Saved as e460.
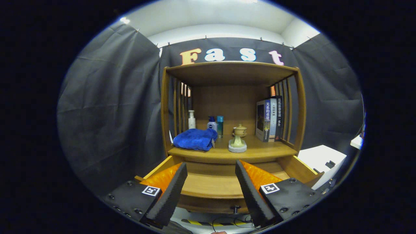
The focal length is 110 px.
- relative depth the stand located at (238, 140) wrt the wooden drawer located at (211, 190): 11.9 cm
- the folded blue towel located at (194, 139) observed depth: 44.0 cm
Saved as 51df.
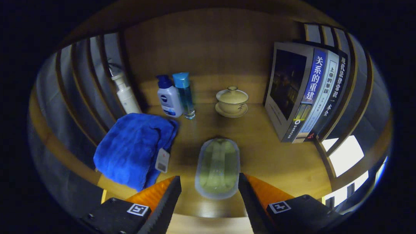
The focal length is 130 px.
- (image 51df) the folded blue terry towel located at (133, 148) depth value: 18.9 cm
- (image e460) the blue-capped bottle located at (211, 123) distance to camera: 65.2 cm
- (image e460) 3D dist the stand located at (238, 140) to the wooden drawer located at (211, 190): 25.3 cm
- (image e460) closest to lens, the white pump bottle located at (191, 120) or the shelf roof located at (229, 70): The shelf roof
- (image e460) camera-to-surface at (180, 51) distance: 118.4 cm
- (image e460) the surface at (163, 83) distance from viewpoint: 38.7 cm
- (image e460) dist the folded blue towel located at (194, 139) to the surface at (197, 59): 124.5 cm
